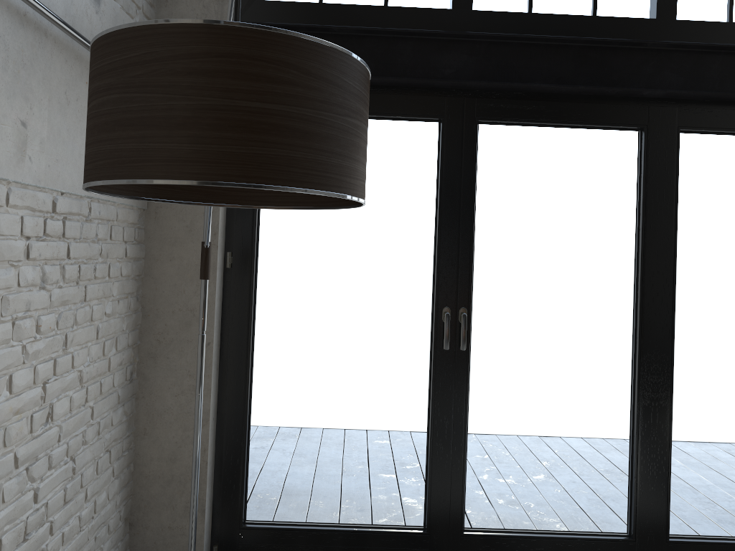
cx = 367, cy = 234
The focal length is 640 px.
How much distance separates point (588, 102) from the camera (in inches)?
124

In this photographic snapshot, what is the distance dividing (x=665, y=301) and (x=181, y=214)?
7.79 feet

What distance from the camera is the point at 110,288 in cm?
256

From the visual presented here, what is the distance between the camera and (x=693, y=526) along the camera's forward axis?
3810 millimetres

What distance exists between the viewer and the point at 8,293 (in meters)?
1.82

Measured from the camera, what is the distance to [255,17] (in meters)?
3.12

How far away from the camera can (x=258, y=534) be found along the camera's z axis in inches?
120

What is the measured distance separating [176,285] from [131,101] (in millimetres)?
2012

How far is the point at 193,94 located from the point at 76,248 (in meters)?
1.43

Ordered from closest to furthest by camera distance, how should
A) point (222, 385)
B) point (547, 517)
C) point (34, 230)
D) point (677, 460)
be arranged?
point (34, 230), point (222, 385), point (547, 517), point (677, 460)

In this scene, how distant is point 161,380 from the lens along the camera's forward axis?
294cm

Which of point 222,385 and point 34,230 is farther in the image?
point 222,385

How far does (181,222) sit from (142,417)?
36.2 inches

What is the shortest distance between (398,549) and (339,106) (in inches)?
103

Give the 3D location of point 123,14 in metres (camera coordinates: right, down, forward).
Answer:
(-0.99, -0.89, 2.57)

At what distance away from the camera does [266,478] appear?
4.33 metres

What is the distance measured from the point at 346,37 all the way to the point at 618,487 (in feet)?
11.7

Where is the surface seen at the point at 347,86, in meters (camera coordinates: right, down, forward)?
(-0.04, -0.27, 1.17)

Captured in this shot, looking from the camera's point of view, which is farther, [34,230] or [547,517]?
[547,517]

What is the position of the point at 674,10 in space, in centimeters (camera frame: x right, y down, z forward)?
(152, -111, 315)

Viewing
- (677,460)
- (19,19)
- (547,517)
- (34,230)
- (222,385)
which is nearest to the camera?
(19,19)

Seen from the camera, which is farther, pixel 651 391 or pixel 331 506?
pixel 331 506

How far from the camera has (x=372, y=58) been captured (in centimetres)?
309
